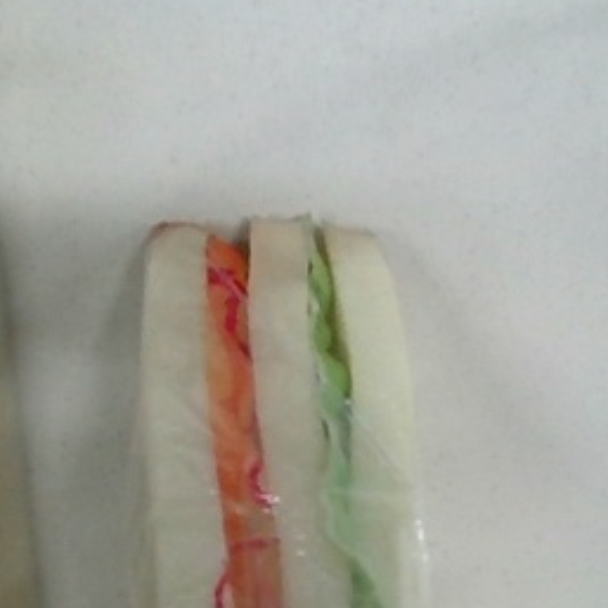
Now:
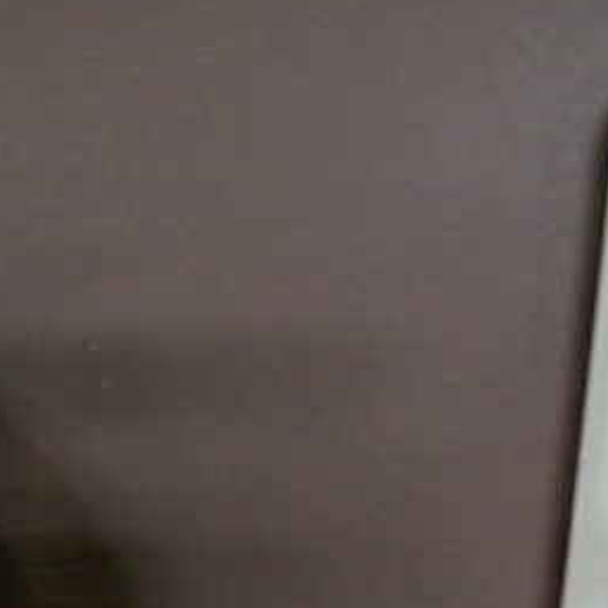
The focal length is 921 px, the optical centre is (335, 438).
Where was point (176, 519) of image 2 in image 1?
out of view
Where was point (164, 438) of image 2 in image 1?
out of view
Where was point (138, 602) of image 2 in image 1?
out of view
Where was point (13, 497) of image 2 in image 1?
out of view
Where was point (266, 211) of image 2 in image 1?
out of view
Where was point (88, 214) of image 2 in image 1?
out of view
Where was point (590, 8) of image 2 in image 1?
out of view
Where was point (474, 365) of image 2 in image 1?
out of view
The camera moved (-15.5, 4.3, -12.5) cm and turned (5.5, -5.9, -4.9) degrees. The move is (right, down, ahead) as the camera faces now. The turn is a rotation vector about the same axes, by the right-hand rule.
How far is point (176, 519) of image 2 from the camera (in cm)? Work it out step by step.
In image 1: out of view, so can't triangulate
Depth ≈ 35.6 cm
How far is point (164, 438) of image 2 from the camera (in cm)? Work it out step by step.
In image 1: out of view, so can't triangulate
Depth ≈ 34.9 cm
